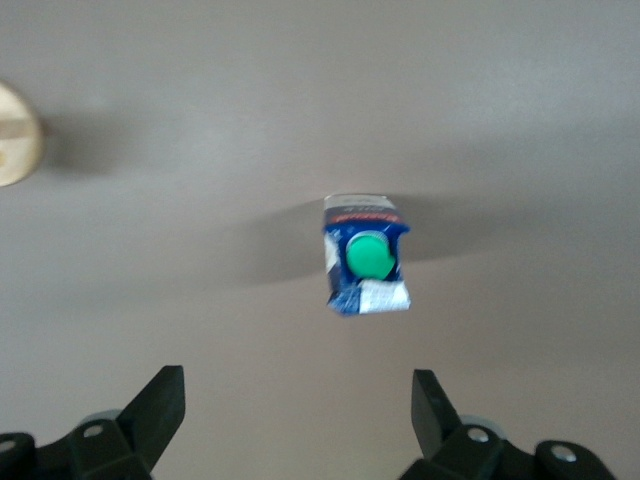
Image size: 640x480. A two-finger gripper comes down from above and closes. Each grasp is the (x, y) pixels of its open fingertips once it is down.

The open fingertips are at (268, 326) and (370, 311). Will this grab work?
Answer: No

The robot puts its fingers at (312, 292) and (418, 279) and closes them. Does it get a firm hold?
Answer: Yes

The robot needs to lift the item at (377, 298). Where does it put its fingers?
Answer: [[316, 263], [410, 255]]

